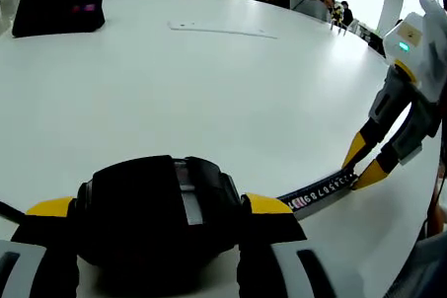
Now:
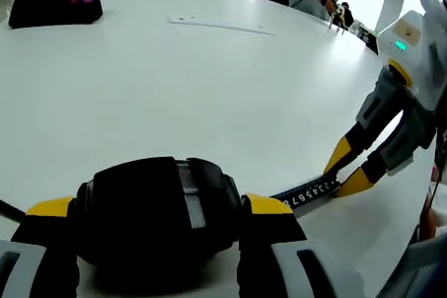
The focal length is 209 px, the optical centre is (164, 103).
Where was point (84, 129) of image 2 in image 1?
[87, 134]
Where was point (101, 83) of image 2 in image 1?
[103, 89]
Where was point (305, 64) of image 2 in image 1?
[307, 66]
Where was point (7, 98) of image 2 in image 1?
[11, 105]
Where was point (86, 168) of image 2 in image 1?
[89, 172]
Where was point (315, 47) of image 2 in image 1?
[317, 49]
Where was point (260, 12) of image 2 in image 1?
[261, 16]
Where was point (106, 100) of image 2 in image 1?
[108, 105]
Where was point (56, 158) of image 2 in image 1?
[59, 163]
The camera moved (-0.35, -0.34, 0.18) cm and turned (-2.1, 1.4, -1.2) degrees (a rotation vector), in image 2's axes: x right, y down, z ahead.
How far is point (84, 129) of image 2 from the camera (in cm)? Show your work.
Match in image 1: (87, 134)
Lens distortion: too large to triangulate
Depth by eye ≈ 20.0 cm
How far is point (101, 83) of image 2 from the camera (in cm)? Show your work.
Match in image 1: (103, 89)
Lens distortion: small
Without the rotation = (103, 89) rotated by (2.1, -1.4, 1.2) degrees = (98, 80)
Parallax in x = 98 − 101 = -3 px, too small to triangulate
Depth by eye ≈ 25.9 cm
